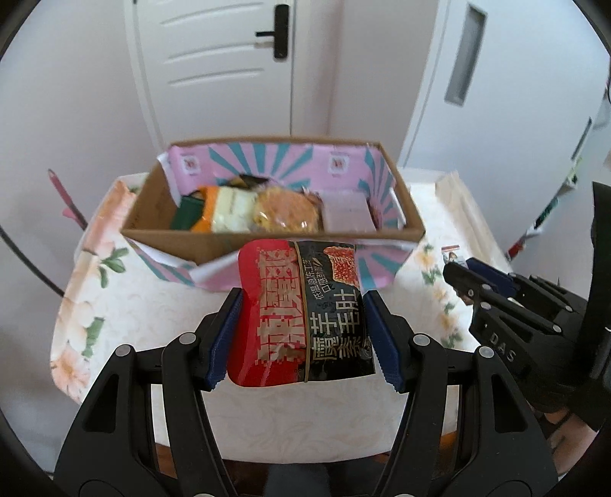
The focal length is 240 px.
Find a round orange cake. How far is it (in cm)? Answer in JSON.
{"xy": [286, 213], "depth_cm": 28.0}
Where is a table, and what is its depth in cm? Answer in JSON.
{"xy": [133, 306], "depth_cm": 23.6}
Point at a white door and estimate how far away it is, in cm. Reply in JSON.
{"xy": [221, 65], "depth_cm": 82.3}
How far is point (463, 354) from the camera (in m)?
0.065
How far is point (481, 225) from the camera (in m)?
0.294
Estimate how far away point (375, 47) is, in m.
0.416
